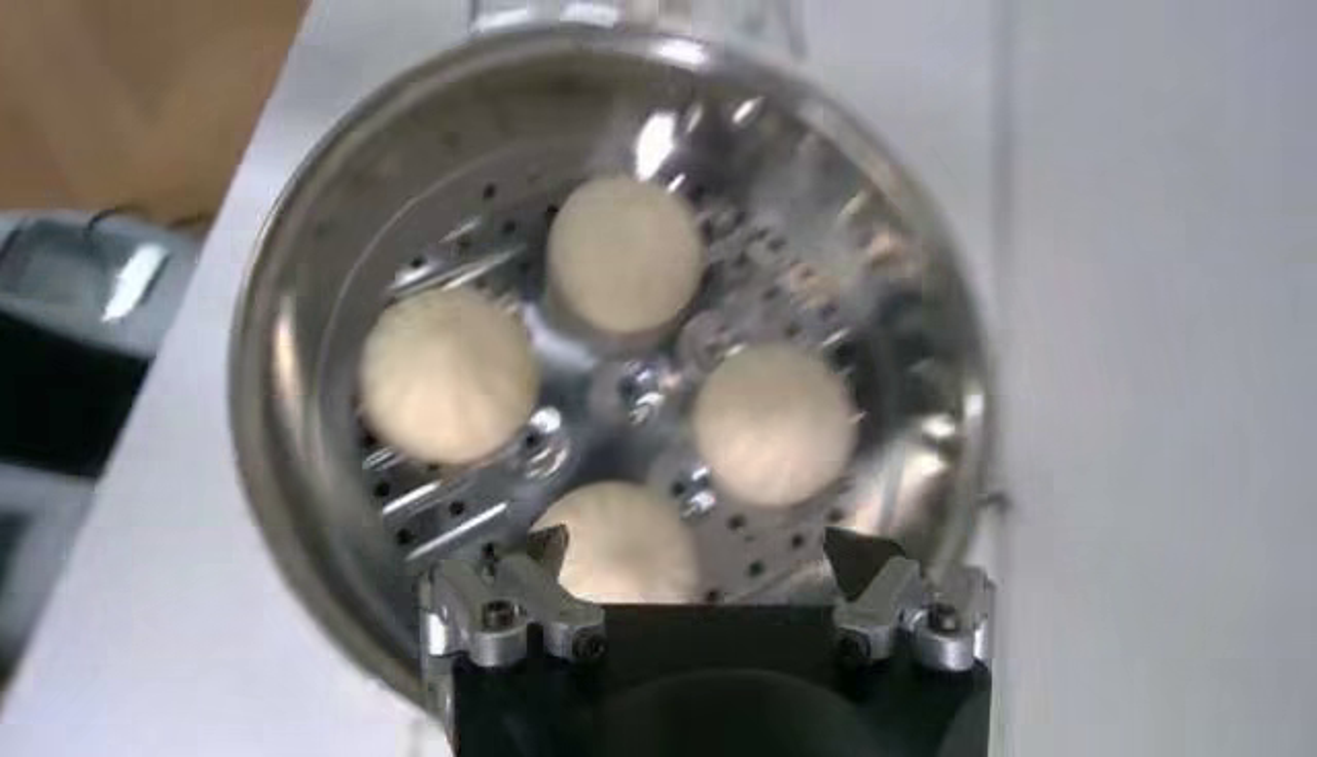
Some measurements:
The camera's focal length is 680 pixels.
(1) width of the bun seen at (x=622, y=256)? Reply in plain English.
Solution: The width of the bun seen at (x=622, y=256) is 2.9 inches.
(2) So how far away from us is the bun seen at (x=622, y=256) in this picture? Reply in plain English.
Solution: The z-distance from the camera to the bun seen at (x=622, y=256) is 12.0 inches.
